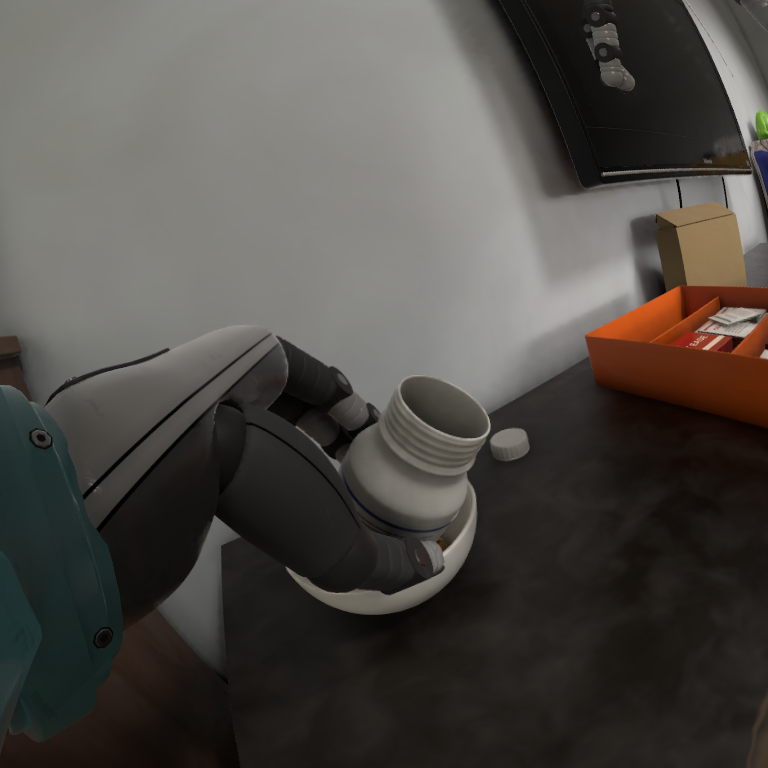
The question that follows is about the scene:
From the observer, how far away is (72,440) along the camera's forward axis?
0.159 feet

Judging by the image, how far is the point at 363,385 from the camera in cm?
48.1

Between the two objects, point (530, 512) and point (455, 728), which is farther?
point (530, 512)

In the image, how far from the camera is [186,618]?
43.1cm

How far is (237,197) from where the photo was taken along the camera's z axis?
15.46 inches

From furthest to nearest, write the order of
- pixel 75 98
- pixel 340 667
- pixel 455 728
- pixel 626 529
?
pixel 75 98 → pixel 626 529 → pixel 340 667 → pixel 455 728

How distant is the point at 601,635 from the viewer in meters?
0.180

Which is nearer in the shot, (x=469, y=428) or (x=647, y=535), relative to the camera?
(x=469, y=428)

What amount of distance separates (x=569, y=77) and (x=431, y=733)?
72.0 cm

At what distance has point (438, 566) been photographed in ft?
0.460

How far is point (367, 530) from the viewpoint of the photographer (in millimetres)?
106

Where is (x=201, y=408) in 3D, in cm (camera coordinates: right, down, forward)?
(-3.7, 0.5, 7.4)

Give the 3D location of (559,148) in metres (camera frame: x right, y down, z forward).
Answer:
(0.303, -0.407, 0.550)

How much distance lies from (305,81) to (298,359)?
0.456m

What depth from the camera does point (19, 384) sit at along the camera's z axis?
0.300 meters

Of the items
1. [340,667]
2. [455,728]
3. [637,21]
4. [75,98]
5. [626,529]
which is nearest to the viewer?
[455,728]

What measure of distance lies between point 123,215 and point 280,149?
7.81 inches

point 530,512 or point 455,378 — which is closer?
point 530,512

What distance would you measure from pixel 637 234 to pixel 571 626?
76.0 cm

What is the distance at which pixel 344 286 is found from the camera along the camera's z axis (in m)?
0.455

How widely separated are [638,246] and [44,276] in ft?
3.210

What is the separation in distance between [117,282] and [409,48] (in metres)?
0.510

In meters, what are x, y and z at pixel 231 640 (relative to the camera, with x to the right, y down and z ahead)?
(-0.130, 0.219, 0.270)
